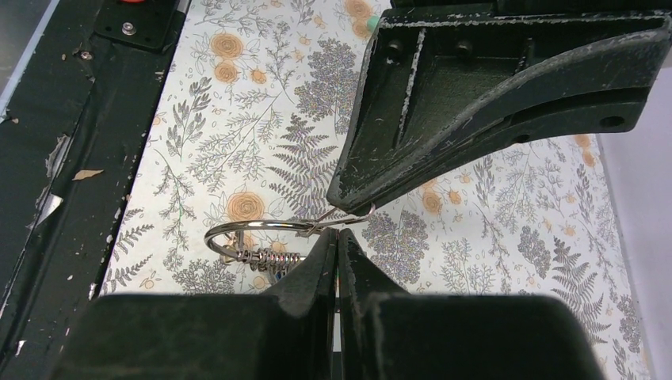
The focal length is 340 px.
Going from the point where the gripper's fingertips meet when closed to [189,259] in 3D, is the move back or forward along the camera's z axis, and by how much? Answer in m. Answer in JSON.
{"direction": "forward", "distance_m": 0.189}

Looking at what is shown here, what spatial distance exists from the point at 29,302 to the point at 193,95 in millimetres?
251

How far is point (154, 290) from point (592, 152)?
2.311ft

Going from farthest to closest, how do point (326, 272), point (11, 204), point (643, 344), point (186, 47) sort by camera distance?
point (643, 344) → point (186, 47) → point (11, 204) → point (326, 272)

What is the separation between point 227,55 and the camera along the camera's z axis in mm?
426

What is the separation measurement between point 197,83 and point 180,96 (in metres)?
0.027

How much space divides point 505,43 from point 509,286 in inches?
15.98

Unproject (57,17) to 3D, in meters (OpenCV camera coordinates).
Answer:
(-0.307, -0.192, 0.369)

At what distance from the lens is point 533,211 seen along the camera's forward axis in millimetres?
510

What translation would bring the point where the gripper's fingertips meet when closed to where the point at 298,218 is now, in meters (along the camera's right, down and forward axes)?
(-0.045, 0.010, 0.239)

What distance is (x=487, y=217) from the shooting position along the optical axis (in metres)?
0.477

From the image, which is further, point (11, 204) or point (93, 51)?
point (93, 51)

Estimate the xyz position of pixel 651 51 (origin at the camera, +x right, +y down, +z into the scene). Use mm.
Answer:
(93, -42, 101)

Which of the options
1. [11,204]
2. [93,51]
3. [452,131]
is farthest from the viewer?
[93,51]

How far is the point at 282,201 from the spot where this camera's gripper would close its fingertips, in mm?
248

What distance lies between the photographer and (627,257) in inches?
21.79

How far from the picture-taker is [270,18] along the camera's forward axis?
0.467 m

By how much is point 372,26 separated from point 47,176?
446 millimetres

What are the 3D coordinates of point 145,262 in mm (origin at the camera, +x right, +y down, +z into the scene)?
(-185, 66, 325)

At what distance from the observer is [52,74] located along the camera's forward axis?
0.348m

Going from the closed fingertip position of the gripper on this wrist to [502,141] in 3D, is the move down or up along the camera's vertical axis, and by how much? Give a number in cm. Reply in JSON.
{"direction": "up", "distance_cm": 4.0}

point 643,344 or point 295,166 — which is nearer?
point 295,166

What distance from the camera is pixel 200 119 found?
1.273ft

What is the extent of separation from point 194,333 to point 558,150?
2.192 ft

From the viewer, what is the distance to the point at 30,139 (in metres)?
0.323

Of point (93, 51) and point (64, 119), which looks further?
point (93, 51)

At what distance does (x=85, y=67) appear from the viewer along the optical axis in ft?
1.184
